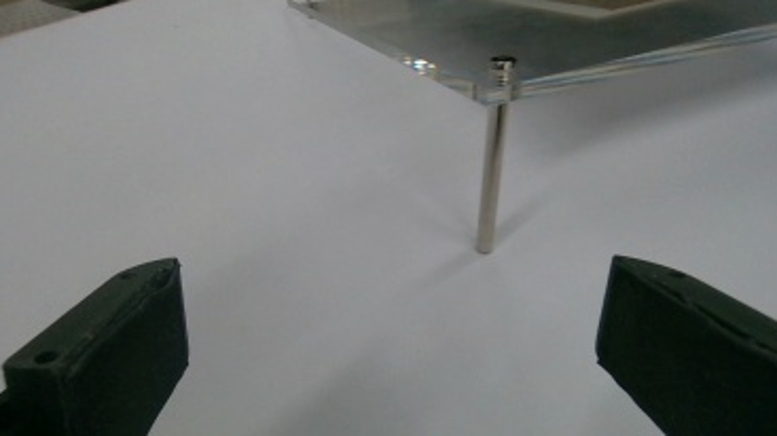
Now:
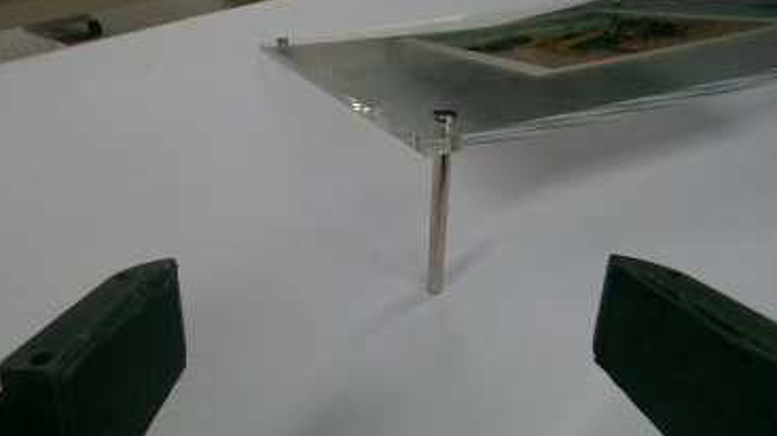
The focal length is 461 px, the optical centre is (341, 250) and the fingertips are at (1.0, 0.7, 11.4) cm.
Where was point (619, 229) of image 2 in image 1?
[678, 184]
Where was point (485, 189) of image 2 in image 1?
[536, 145]
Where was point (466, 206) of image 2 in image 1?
[518, 162]
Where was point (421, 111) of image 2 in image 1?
[475, 59]
